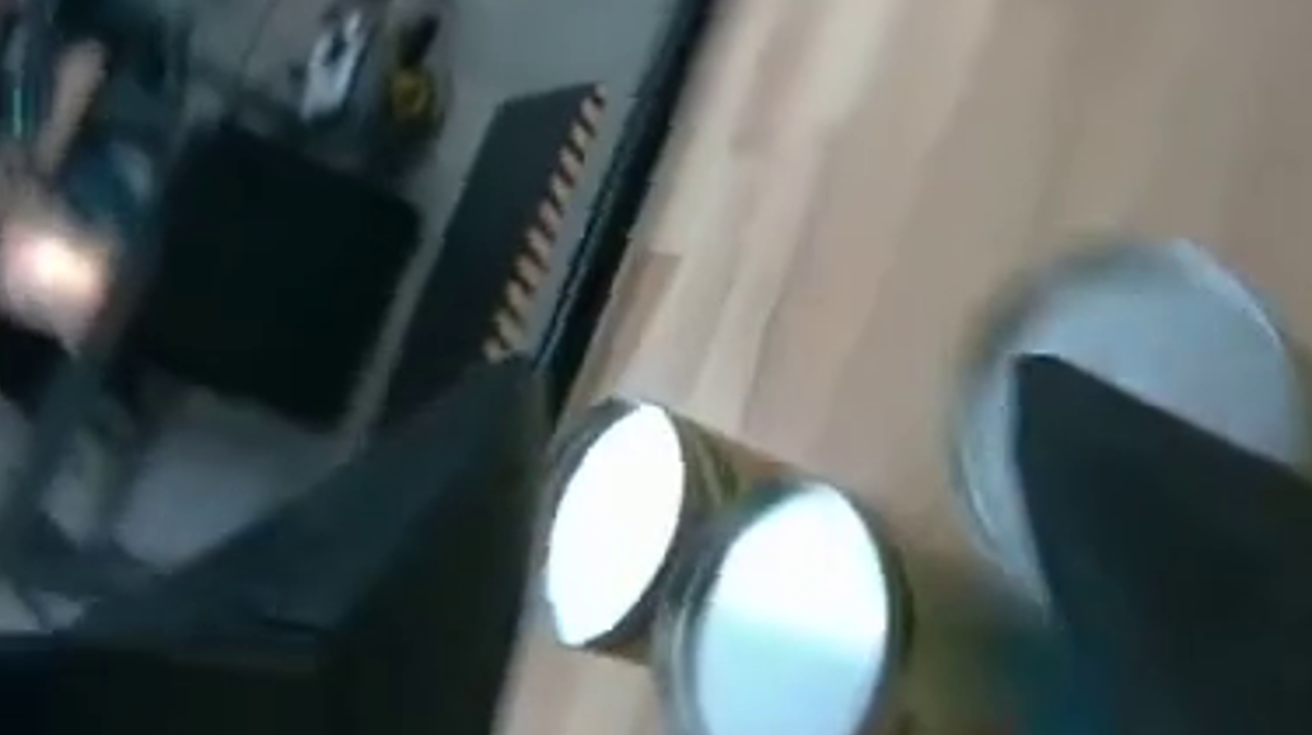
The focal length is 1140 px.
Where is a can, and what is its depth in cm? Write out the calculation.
Pixel: (642, 470)
Edge pixels: (549, 620), (692, 422)
Size in the image = √((692 − 549)² + (620 − 422)²) = 244 px
Actual size ≈ 6.5 cm
Distance from the camera = focal length × actual size ÷ size in the image = 1140 × 6.5 ÷ 244 = 30.4 cm
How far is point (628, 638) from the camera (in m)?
0.279
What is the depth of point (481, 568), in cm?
8.3
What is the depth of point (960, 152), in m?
0.401
